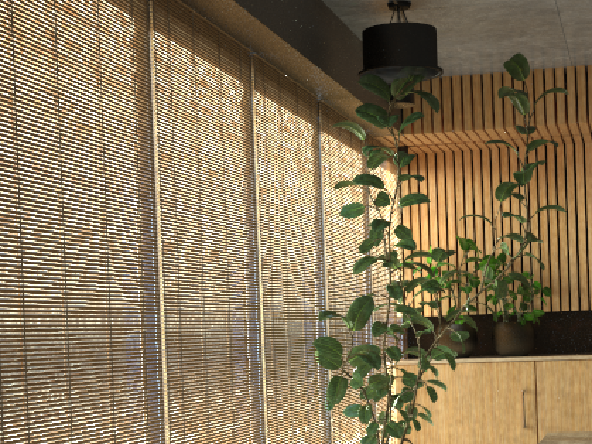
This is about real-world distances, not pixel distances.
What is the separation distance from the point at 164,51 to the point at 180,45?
210 millimetres

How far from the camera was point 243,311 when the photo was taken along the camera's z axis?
655cm

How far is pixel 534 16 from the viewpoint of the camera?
8.08m

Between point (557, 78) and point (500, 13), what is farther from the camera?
point (557, 78)

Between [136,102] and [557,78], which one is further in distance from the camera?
[557,78]

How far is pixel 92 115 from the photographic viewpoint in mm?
4903

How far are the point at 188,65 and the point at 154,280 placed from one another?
1133 mm

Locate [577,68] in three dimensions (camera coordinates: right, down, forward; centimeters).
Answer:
(215, -117, 963)

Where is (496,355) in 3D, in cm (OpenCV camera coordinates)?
(177, 117, 1094)

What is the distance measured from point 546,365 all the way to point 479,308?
98cm

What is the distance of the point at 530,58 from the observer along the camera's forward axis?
30.6ft

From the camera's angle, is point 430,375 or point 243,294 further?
point 430,375

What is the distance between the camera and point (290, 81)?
7.76 m

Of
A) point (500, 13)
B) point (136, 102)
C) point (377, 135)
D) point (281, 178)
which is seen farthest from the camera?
point (377, 135)

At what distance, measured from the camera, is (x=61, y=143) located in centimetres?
462

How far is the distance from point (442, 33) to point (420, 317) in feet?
6.47

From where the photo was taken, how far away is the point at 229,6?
6.01 m

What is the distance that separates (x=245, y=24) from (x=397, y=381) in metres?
4.72

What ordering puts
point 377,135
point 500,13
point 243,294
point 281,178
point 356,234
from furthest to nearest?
1. point 377,135
2. point 356,234
3. point 500,13
4. point 281,178
5. point 243,294

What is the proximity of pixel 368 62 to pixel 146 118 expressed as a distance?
244 cm

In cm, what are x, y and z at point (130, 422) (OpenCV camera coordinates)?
(-67, 81, 504)

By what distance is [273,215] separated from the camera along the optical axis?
7.20 m

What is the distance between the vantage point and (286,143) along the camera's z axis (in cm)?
758
